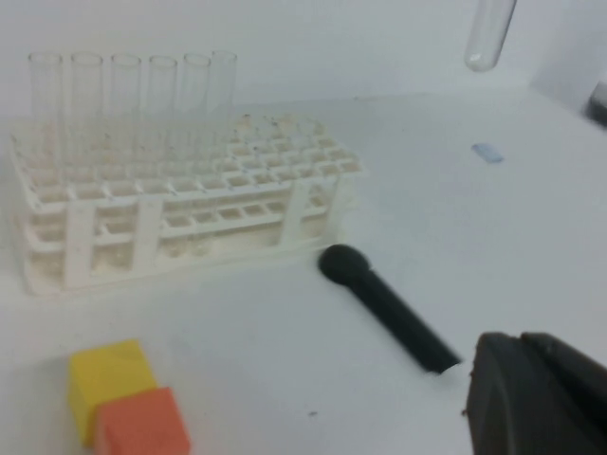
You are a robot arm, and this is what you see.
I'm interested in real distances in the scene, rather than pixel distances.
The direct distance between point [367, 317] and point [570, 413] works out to 13.4 inches.
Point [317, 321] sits 16.0 inches from the camera.
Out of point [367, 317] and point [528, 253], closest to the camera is point [367, 317].
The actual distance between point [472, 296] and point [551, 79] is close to 20.4 inches.
